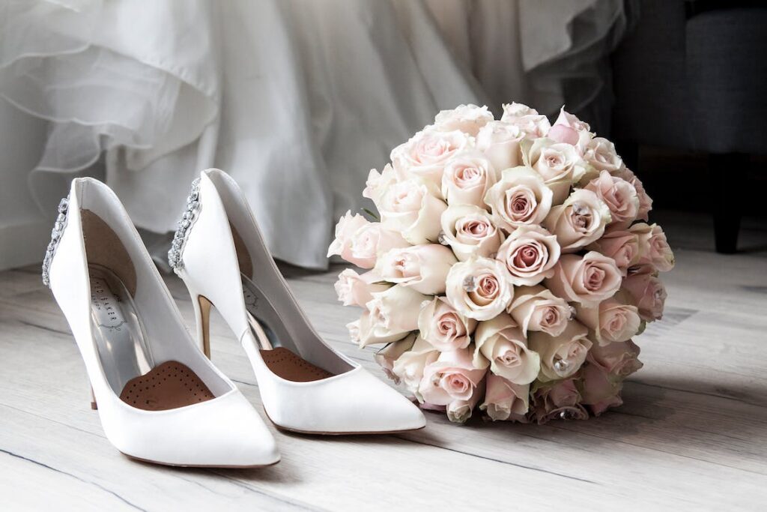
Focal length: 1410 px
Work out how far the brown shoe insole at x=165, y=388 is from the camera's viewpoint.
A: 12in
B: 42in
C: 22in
B
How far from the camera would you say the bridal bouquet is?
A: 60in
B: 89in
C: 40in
C
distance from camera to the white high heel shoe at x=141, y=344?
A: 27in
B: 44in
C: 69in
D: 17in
B
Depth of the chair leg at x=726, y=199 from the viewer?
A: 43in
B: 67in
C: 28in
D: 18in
B
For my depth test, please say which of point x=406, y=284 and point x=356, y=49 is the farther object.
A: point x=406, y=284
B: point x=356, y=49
B
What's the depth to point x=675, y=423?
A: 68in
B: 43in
B
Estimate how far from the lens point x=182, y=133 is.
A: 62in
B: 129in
A
